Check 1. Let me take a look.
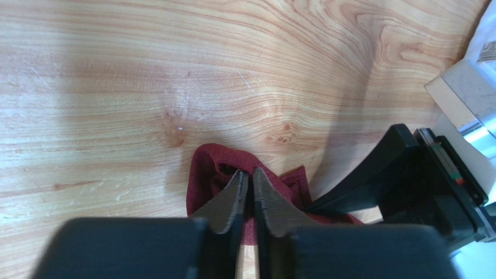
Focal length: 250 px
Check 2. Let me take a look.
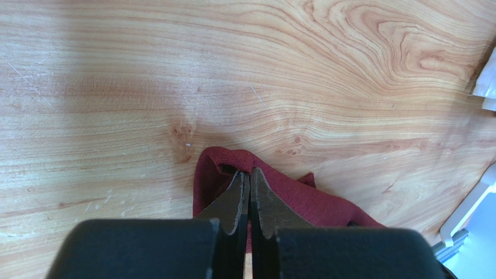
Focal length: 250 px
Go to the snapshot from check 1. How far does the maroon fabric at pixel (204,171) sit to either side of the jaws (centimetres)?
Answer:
The side-to-side move that centers the gripper on the maroon fabric at pixel (204,171) is 3.1 centimetres to the left.
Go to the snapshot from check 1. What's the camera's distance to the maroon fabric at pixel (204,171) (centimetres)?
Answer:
Relative to the camera, the maroon fabric at pixel (204,171) sits at a depth of 16.7 centimetres.
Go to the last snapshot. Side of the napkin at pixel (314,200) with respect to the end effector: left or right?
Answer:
The napkin at pixel (314,200) is positioned to the gripper's right.
